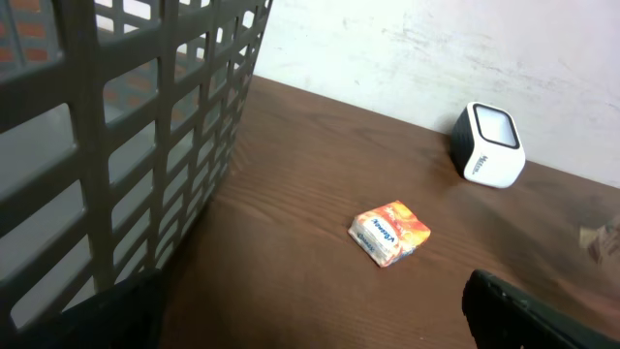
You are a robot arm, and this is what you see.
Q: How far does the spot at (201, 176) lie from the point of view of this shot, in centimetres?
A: Approx. 21.0cm.
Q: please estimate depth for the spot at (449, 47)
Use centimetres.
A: Approx. 52.5cm.
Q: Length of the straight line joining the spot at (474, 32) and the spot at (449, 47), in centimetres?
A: Approx. 4.2cm.
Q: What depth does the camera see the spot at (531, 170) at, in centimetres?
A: Approx. 59.3cm.
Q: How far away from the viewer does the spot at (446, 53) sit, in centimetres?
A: Approx. 53.1cm.
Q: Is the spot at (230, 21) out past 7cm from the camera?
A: Yes.
